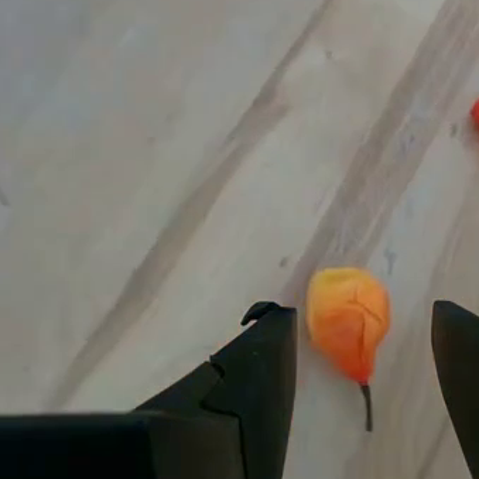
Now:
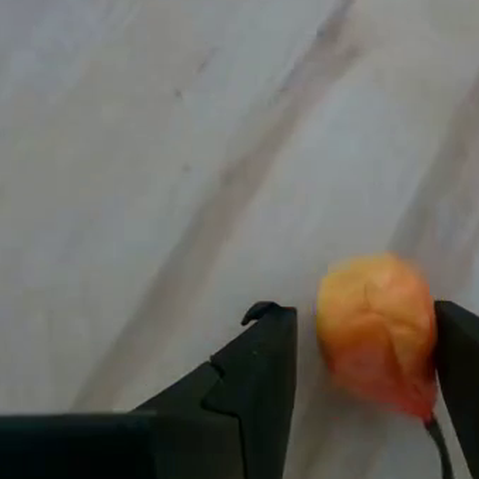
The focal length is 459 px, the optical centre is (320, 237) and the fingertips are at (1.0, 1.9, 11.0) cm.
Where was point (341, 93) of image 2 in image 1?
[275, 140]
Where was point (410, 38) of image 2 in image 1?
[326, 99]
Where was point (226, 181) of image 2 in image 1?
[186, 205]
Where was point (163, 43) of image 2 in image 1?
[139, 102]
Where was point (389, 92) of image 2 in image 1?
[310, 138]
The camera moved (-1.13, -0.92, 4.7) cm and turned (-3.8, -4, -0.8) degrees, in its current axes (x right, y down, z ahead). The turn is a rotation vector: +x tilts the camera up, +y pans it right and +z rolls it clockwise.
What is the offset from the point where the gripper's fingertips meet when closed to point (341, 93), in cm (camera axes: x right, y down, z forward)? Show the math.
Same point in image 1: (275, 140)
Lens distortion: small
With the camera's turn undone = (275, 140) rotated by (3.8, 4, 0.8) degrees = (308, 108)
Parallax in x = 308 - 341 = -33 px
Pixels from centre = 308 - 320 = -12 px
Depth = (focal length · move right - pixels from centre · move ahead) / parallax = (459 · (-1.13) - (-12) · 4.7) / (-33) = (-518.67 - (-56.4)) / (-33) = -462.27 / (-33) = 14.0 cm
Right of the camera = (x - centre x) · depth / focal length = (341 - 320) · 14.0 / 459 = 0.6 cm
Down from the camera = (y - centre y) · depth / focal length = (93 - 237) · 14.0 / 459 = -4.4 cm
From the fingertips = (right, down, depth) - fingertips = (0.6, -4.4, 14.0) - (1.0, 1.9, 11.0) = (-0.4, -6.3, 3.0) cm
Between the fingers? no
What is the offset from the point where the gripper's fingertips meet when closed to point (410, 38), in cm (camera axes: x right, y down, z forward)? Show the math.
Same point in image 1: (326, 99)
Lens distortion: small
With the camera's turn undone = (326, 99) rotated by (3.8, 4, 0.8) degrees = (361, 65)
Parallax in x = 361 - 410 = -49 px
Pixels from centre = 361 - 320 = 41 px
Depth = (focal length · move right - pixels from centre · move ahead) / parallax = (459 · (-1.13) - 41 · 4.7) / (-49) = (-518.67 - 192.7) / (-49) = -711.37 / (-49) = 14.5 cm
Right of the camera = (x - centre x) · depth / focal length = (410 - 320) · 14.5 / 459 = 2.8 cm
Down from the camera = (y - centre y) · depth / focal length = (38 - 237) · 14.5 / 459 = -6.3 cm
From the fingertips = (right, down, depth) - fingertips = (2.8, -6.3, 14.5) - (1.0, 1.9, 11.0) = (1.8, -8.2, 3.5) cm
Between the fingers? no
